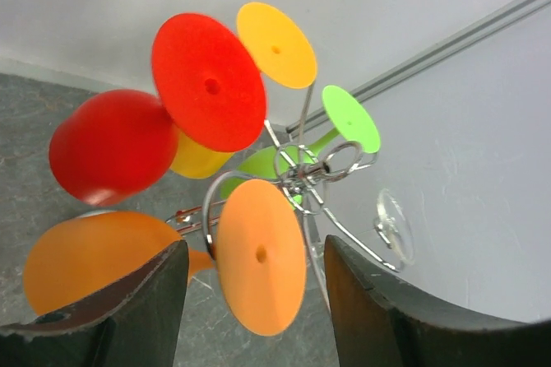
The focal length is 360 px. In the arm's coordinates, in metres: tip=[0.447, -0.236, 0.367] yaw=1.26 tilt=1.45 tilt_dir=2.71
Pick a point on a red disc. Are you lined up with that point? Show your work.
Red disc: pixel (207, 78)
Going straight down, the gripper lands at: (235, 251)
Error right in the picture ≈ -0.025 m
Error up in the picture ≈ 0.090 m
Picture right, in the arm's axes = (cos(yaw), sin(yaw)) = (cos(1.26), sin(1.26)) = (0.306, 0.952)
Picture up, in the arm's axes = (-sin(yaw), cos(yaw)) = (-0.952, 0.306)
Move = error right × picture right + error up × picture up = -0.025 × (0.306, 0.952) + 0.090 × (-0.952, 0.306) = (-0.093, 0.004) m
Goal = tip + move = (0.447, -0.236) + (-0.093, 0.004) = (0.354, -0.232) m
Distance to move = √((-0.093)² + 0.004²) = 0.093 m
Lined up (within 0.02 m)? 0.093 ≥ 0.02, so no
